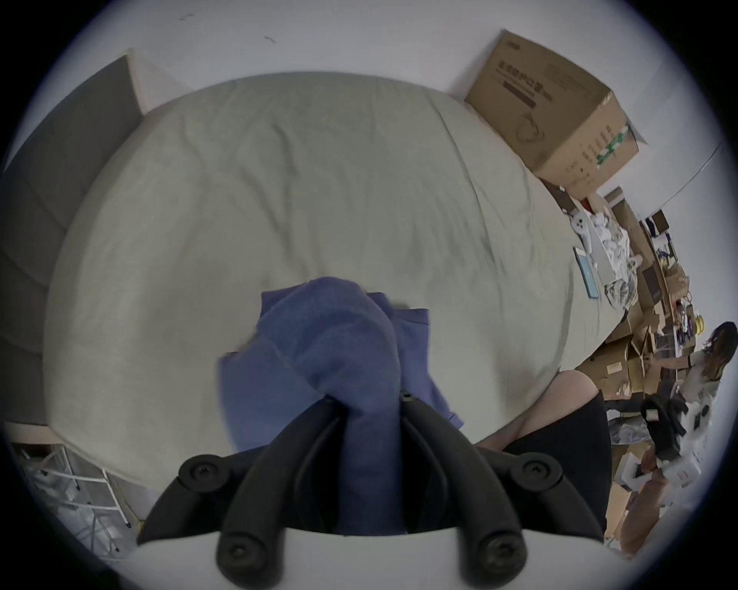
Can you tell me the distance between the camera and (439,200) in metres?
0.353

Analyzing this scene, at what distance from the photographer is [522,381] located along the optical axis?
27.3cm

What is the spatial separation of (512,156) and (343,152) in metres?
0.632

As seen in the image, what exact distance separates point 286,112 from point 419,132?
332mm

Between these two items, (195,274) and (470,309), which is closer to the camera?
(195,274)

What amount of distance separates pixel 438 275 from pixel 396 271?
62mm

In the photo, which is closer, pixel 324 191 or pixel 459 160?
pixel 324 191

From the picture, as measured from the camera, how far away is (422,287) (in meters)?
0.283

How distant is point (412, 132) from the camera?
0.435m

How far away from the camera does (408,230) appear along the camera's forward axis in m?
0.312

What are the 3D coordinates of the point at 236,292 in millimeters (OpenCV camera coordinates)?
(-157, -4, 229)

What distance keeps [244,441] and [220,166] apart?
16.80 inches

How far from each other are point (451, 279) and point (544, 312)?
225 millimetres

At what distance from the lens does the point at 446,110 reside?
1.894 ft

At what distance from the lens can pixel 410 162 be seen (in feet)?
1.241

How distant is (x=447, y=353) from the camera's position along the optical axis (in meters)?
0.259

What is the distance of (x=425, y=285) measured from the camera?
285 millimetres

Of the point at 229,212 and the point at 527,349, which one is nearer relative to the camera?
the point at 229,212

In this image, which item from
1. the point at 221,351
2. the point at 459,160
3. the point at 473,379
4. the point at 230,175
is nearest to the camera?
the point at 221,351

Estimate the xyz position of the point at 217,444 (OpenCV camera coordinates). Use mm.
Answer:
(-167, 165, 165)

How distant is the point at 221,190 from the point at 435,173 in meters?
0.392

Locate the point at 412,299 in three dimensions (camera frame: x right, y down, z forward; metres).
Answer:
(0.054, 0.005, 0.273)

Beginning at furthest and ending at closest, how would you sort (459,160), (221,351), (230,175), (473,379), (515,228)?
(459,160), (515,228), (230,175), (473,379), (221,351)
